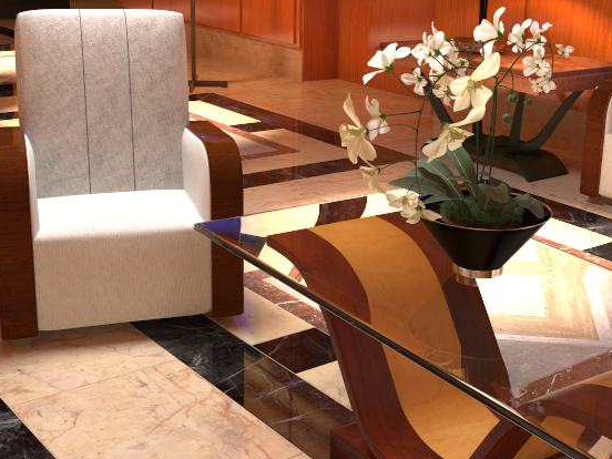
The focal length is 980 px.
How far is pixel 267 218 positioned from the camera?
8.96 ft

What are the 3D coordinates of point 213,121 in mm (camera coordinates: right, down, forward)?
(-581, -685, 6260)

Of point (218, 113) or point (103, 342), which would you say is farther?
point (218, 113)

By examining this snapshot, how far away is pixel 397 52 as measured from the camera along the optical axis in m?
2.14

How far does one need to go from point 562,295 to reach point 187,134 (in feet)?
5.23

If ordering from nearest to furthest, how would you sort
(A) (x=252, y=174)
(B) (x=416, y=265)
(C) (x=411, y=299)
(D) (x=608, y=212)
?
(C) (x=411, y=299) → (B) (x=416, y=265) → (D) (x=608, y=212) → (A) (x=252, y=174)

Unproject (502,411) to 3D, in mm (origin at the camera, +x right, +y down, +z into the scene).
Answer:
(344, 319, 1713)

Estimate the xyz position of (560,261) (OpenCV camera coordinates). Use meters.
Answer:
(0.64, 0.08, 2.43)

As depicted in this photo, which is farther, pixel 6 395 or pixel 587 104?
pixel 587 104

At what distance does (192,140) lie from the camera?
329 cm

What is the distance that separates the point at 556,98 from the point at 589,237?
1679 millimetres

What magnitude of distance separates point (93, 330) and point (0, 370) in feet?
1.14

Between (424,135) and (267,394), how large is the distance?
11.3 feet

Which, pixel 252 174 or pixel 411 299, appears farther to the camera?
pixel 252 174

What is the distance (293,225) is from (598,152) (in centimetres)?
233

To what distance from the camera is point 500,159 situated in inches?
202

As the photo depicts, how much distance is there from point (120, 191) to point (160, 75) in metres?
0.41

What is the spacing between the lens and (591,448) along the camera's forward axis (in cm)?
158

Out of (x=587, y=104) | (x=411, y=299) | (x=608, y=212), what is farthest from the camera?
(x=587, y=104)

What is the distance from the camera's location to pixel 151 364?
9.81 feet

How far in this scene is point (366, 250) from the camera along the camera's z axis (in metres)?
2.49

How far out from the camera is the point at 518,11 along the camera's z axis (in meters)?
5.72

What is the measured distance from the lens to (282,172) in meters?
5.10
